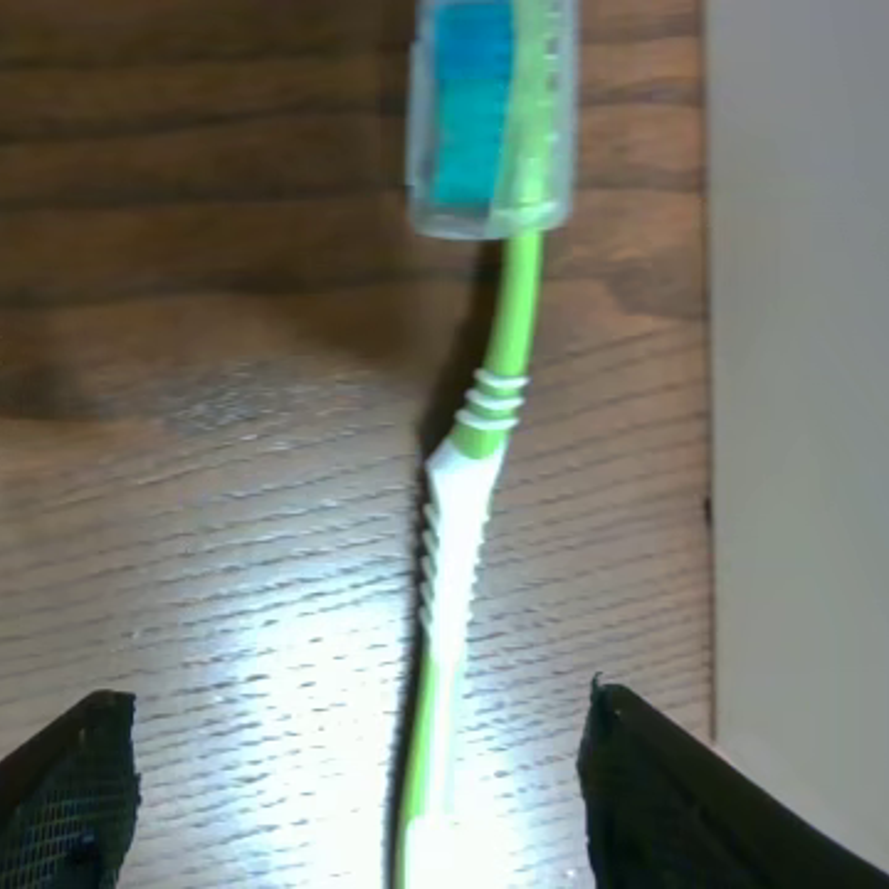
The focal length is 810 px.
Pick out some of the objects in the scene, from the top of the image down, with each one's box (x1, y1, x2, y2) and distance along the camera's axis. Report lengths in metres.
- clear plastic blue container: [407, 0, 578, 240]; 0.115 m
- green and white stick: [395, 0, 575, 889]; 0.117 m

